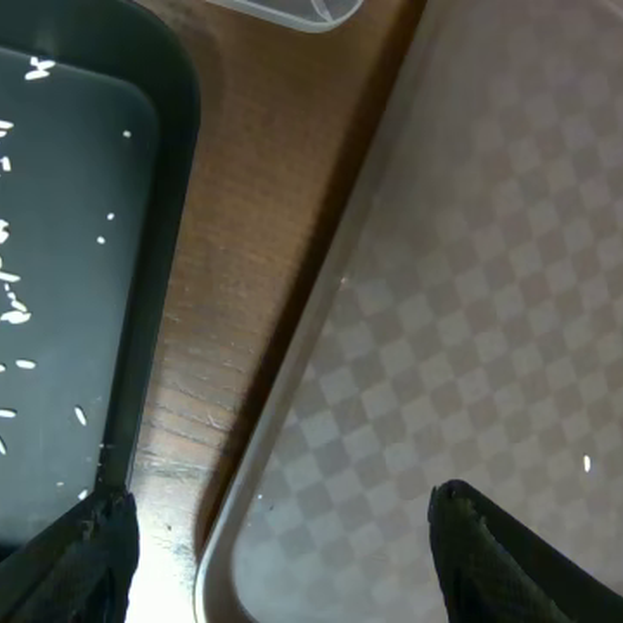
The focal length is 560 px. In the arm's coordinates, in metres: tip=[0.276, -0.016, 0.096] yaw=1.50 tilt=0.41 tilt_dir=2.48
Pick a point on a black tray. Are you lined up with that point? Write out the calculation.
Black tray: pixel (99, 144)
Where the gripper would land: (203, 374)
Offset right in the picture ≈ -0.033 m
Offset up in the picture ≈ 0.076 m
Picture right, in the arm's axes = (cos(yaw), sin(yaw)) = (cos(1.50), sin(1.50)) = (0.071, 0.997)
Picture up, in the arm's axes = (-sin(yaw), cos(yaw)) = (-0.997, 0.071)
Move = offset right × picture right + offset up × picture up = -0.033 × (0.071, 0.997) + 0.076 × (-0.997, 0.071) = (-0.078, -0.028) m
Goal = tip + move = (0.276, -0.016) + (-0.078, -0.028) = (0.198, -0.044) m
Distance to move = √((-0.078)² + (-0.028)²) = 0.083 m
Lined up (within 0.02 m)? 0.083 ≥ 0.02, so no
